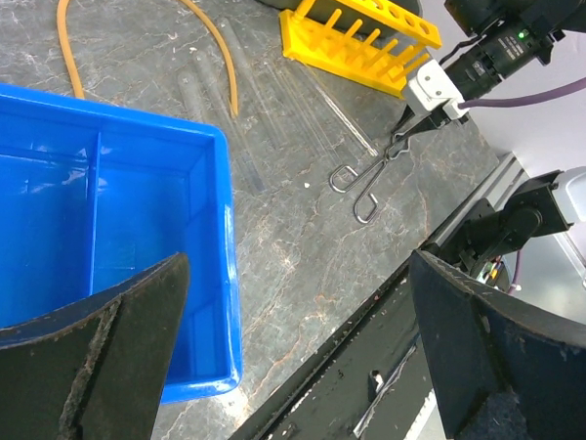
Q: Which side of the fingers is the blue bin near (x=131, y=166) on, and how far over?
A. left 14.7 cm
B. right 14.7 cm
A: A
Q: Quick sanity check: is the tan rubber tube closer than 60 cm to the end effector tips?
A. Yes
B. No
A: A
Q: Given the gripper's current pointing direction, how far ahead of the fingertips is the blue bin?
A. 162.6 cm
B. 75.1 cm
C. 34.7 cm
D. 16.0 cm
A: D
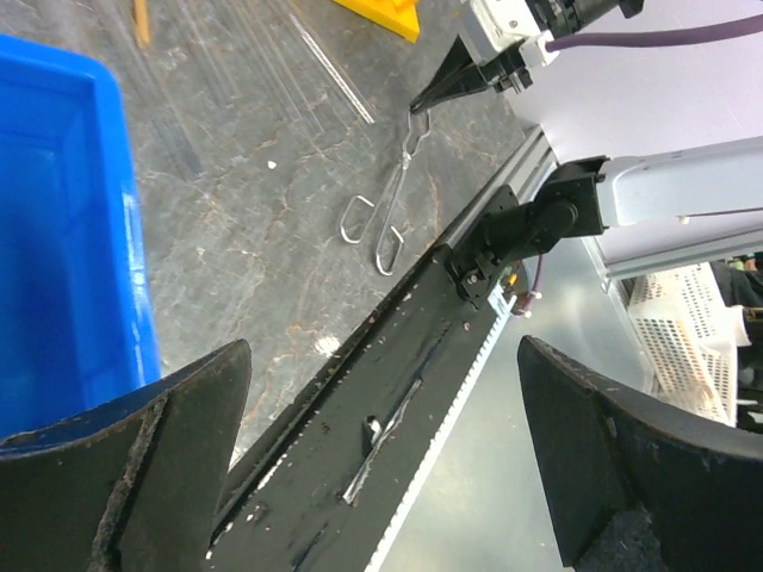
Q: Which side of the fingers is the blue bin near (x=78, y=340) on, and how far over?
A. left 16.3 cm
B. right 16.3 cm
A: A
Q: Given the gripper's current pointing direction, how far ahead of the fingertips is the blue bin?
A. 18.1 cm
B. 8.1 cm
C. 5.5 cm
D. 12.1 cm
A: C
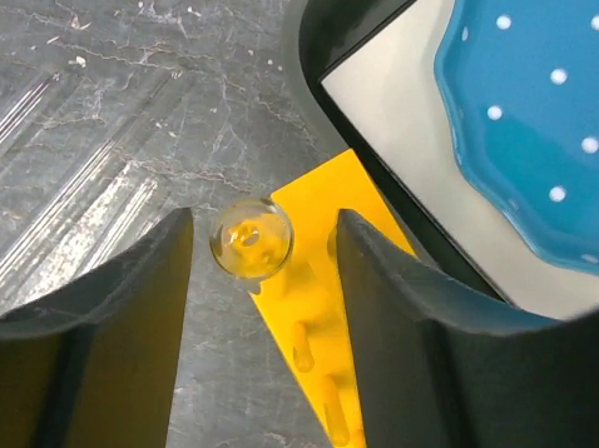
Q: Which side of the fingers is the blue tray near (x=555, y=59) on, and how far over?
A. right 14.6 cm
B. left 14.6 cm
A: A
Q: Given the gripper's current pointing direction, how far ahead of the fingertips is the blue tray?
A. 6.4 cm
B. 11.3 cm
C. 20.2 cm
D. 3.6 cm
A: B
